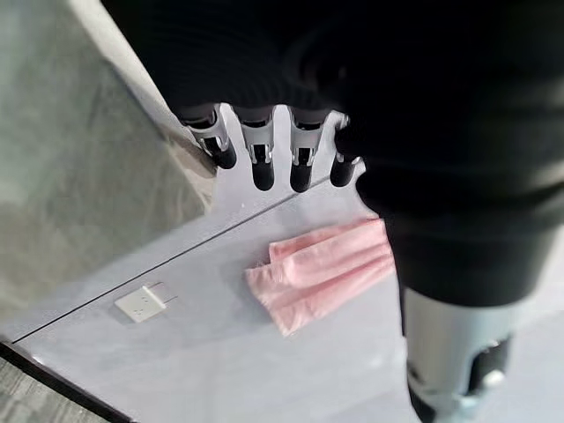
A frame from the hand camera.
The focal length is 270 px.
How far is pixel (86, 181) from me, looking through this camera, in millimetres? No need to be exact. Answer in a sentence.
The camera sees pixel (86, 181) at a depth of 207 millimetres.

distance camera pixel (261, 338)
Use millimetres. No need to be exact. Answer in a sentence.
Pixel (261, 338) has a depth from the camera of 662 millimetres.

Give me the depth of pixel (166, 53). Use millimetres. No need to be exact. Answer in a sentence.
Seen from the camera, pixel (166, 53) lies at a depth of 72 millimetres.

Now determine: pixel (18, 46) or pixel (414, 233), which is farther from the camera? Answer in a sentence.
Between pixel (18, 46) and pixel (414, 233), the greater distance from the camera belongs to pixel (18, 46).

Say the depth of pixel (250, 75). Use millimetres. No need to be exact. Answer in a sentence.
Relative to the camera, pixel (250, 75) sits at a depth of 74 millimetres.

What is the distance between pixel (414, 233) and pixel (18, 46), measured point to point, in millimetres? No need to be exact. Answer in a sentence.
The real-world distance between pixel (414, 233) and pixel (18, 46) is approximately 236 millimetres.

